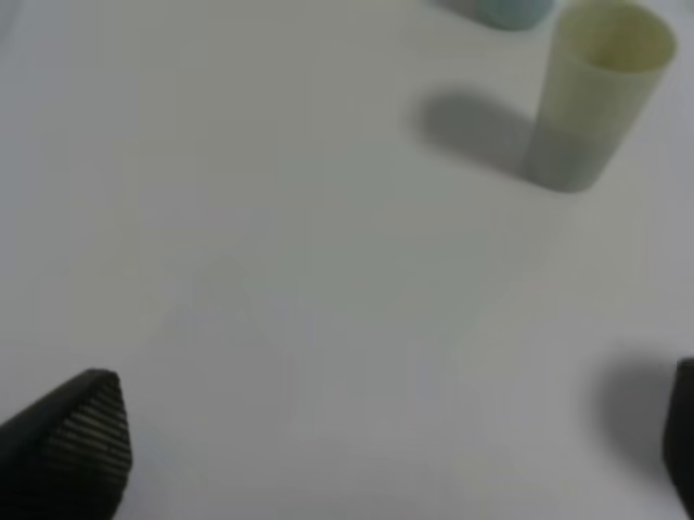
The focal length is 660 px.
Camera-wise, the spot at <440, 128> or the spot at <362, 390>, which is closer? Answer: spot at <362, 390>
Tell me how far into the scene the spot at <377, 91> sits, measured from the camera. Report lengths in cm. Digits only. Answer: 49
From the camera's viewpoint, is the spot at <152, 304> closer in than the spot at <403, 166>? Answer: yes
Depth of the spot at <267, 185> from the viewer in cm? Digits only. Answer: 43
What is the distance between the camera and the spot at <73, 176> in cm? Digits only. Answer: 43
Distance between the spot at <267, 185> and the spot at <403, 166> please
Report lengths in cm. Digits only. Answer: 9
